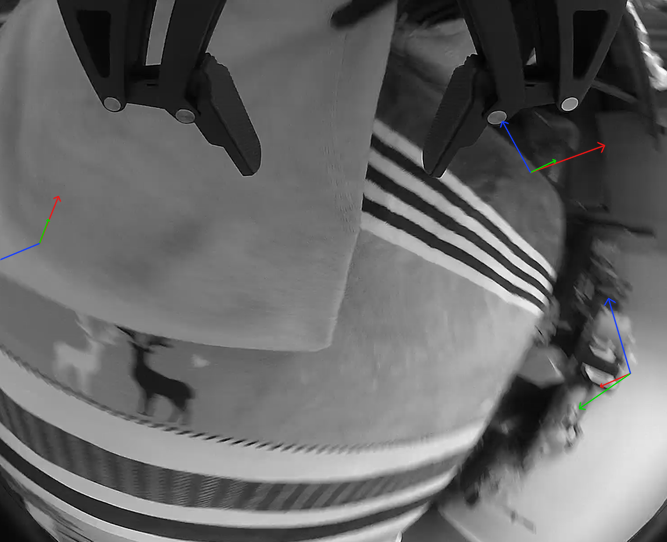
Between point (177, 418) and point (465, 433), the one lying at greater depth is point (465, 433).
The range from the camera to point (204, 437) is 18.8 centimeters.
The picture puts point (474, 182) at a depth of 25.3 centimeters.
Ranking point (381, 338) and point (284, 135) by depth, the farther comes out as point (381, 338).
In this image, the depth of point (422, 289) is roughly 25.5 centimeters.
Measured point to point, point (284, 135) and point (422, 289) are 18.3 centimeters apart.
